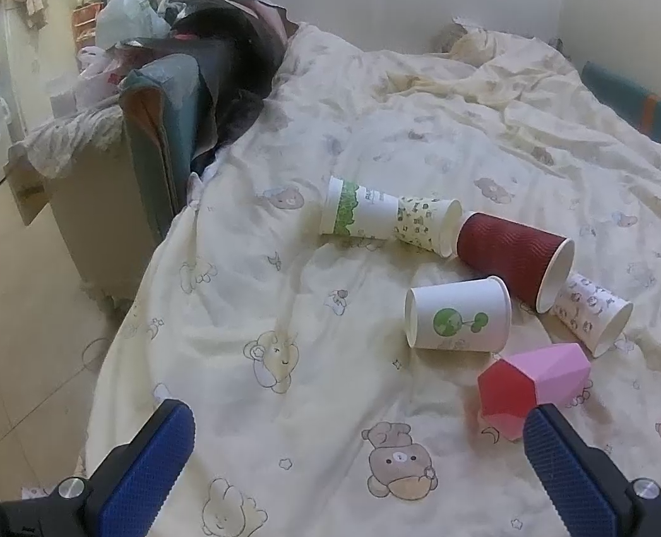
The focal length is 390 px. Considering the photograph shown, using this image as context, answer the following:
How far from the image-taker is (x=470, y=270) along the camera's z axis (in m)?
0.425

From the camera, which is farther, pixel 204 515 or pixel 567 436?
pixel 204 515

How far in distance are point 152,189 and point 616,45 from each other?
5.622 feet

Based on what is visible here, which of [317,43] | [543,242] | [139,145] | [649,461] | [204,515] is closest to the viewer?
[204,515]

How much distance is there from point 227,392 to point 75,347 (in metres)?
0.929

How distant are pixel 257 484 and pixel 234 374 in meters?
0.091

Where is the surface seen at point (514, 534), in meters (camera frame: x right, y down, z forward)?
(0.123, 0.180, 0.196)

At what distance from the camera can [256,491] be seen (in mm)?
226

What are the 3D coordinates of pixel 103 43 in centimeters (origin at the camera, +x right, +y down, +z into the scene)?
(-66.6, -65.7, 84.9)

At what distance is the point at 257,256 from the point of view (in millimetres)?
388

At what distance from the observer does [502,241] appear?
1.240 feet

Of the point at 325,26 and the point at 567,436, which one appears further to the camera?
the point at 325,26

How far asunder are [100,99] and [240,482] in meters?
0.846

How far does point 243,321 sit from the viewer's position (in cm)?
33.4

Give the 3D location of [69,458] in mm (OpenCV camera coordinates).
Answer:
(-621, 425, 673)

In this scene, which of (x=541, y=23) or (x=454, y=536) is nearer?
(x=454, y=536)

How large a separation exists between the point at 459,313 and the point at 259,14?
1221 mm

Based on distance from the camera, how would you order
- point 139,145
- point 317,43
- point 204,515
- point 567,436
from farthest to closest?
point 317,43 → point 139,145 → point 204,515 → point 567,436

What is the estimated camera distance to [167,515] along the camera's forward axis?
0.191m

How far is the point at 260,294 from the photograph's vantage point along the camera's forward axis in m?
0.362

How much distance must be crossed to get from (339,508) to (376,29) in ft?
5.470

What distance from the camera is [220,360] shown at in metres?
0.297

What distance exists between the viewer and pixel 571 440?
0.249 feet
